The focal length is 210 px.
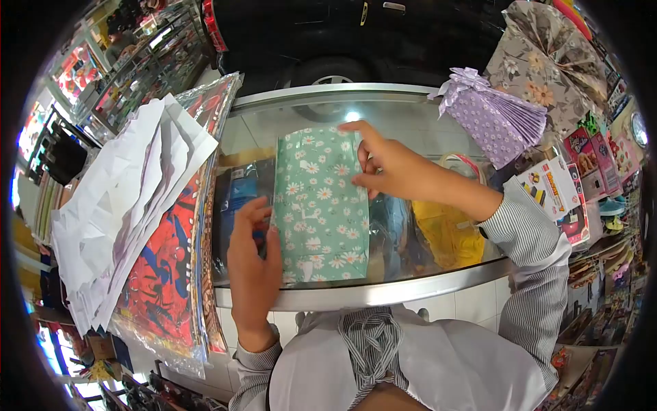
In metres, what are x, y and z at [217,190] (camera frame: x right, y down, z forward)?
(-0.280, -0.052, 0.452)

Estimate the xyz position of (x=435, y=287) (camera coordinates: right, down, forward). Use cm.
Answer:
(13.6, 10.1, 24.5)

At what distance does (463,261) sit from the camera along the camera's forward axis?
384mm

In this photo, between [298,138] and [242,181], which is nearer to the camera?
[298,138]

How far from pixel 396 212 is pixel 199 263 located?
0.382 meters

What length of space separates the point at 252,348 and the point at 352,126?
12.49 inches

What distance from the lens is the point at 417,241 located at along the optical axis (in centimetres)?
42.8

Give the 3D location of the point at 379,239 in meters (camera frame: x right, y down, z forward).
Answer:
(0.090, 0.054, 0.406)

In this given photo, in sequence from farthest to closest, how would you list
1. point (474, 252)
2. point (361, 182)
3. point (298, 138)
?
1. point (474, 252)
2. point (298, 138)
3. point (361, 182)

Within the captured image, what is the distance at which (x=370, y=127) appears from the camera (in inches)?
8.77

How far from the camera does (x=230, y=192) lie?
453 mm

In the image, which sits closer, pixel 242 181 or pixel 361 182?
pixel 361 182

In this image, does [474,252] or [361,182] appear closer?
[361,182]

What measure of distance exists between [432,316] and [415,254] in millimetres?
1154

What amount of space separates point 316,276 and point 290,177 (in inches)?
5.41

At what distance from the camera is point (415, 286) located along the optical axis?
24.7 cm

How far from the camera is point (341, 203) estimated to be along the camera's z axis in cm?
26.4

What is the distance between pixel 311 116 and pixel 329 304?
1.470 m

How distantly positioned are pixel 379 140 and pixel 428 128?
6.330ft

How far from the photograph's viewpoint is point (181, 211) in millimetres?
247

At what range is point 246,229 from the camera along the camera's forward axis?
208mm

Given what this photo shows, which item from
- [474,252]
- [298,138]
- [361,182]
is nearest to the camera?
[361,182]

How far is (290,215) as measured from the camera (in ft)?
0.880
